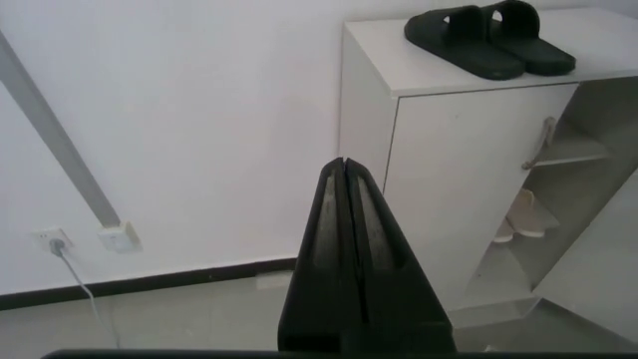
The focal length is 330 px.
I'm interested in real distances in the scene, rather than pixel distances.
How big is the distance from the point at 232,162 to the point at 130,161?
209 mm

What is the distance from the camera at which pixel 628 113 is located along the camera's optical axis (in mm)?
560

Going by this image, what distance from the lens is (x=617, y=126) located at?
0.579 meters

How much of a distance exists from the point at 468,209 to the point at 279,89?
1.327 ft

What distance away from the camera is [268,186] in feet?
2.545

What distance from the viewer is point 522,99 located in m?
0.398

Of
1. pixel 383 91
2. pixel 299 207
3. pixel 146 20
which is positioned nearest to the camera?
pixel 383 91

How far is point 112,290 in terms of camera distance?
3.024ft

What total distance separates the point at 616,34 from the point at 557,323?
0.802m

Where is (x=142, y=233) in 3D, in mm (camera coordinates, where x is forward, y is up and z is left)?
(812, -129, 438)

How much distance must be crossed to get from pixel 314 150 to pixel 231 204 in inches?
9.82

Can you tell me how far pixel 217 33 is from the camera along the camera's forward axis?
1.809ft

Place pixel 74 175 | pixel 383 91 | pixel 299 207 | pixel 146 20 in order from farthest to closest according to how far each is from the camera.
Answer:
pixel 299 207 → pixel 74 175 → pixel 146 20 → pixel 383 91

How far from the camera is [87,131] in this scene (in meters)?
0.619

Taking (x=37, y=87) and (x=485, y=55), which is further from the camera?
(x=37, y=87)

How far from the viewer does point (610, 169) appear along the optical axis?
595mm

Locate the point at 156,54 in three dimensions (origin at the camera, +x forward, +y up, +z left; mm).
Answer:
(555, 220, 276)

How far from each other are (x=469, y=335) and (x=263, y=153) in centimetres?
77.0

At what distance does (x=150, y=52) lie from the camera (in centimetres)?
55.1

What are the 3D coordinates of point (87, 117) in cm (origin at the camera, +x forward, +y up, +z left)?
(60.3, 12.2, 42.9)

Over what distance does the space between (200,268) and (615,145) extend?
39.46 inches
